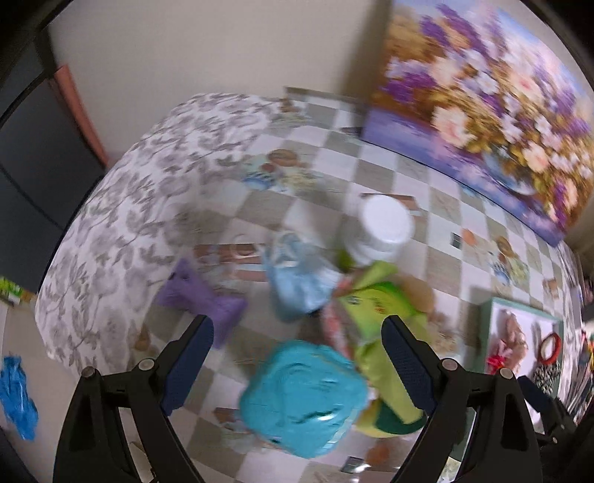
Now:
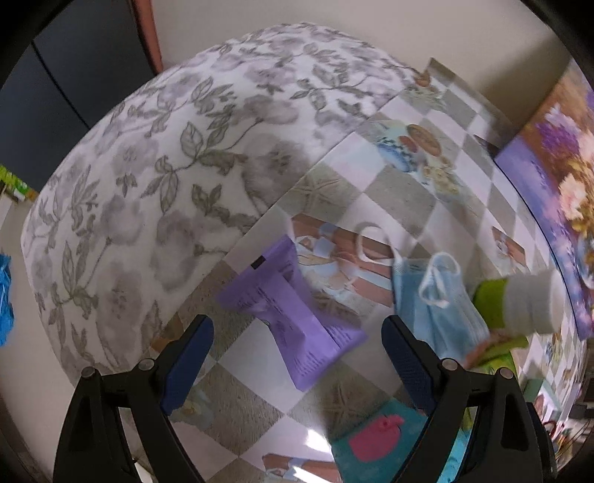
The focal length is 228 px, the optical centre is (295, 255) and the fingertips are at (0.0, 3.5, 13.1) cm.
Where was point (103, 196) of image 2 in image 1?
[90, 271]
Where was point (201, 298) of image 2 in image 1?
[155, 309]
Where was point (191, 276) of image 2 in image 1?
[148, 299]
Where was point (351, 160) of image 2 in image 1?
[224, 200]
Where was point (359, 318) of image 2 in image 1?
[244, 294]
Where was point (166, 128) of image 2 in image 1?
[117, 218]
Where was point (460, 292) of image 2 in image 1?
[307, 252]
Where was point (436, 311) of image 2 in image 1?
[290, 271]
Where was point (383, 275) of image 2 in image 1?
[255, 262]
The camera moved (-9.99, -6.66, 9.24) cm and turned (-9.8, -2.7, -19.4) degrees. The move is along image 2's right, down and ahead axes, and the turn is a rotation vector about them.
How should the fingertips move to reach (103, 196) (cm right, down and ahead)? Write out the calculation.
Same point in image 1: (90, 271)
Lens distortion: too large to triangulate
Depth by eye ≈ 17.3 cm
Right of the camera ≈ -20.5 cm
Down from the camera ≈ -6.2 cm
Offset = (right, down, depth) − fingertips = (-20.5, -6.2, 17.3) − (0.0, 3.5, 13.1) = (-20.5, -9.7, 4.2) cm
Between the fingers? no
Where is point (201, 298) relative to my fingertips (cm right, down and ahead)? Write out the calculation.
Same point in image 1: (155, 309)
Lens distortion: large, but it mostly cancels out here
Without the rotation = (155, 309) rotated by (9.8, 2.7, 19.4) degrees = (167, 223)
Shift in y = 223 − 298 = -75 px
Pixels from centre = 223 − 255 = -32 px
Depth = (focal length × move down − pixels from centre × move ahead) ÷ shift = (228 × (-6.66) − (-32) × 9.24) ÷ (-75) = (-1518.48 − (-295.68)) ÷ (-75) = -1222.8 ÷ (-75) = 16.3 cm
Right of the camera ≈ -7.3 cm
Down from the camera ≈ 3.4 cm
Offset = (right, down, depth) − fingertips = (-7.3, 3.4, 16.3) − (0.0, 3.5, 13.1) = (-7.3, -0.1, 3.2) cm
Between the fingers? no
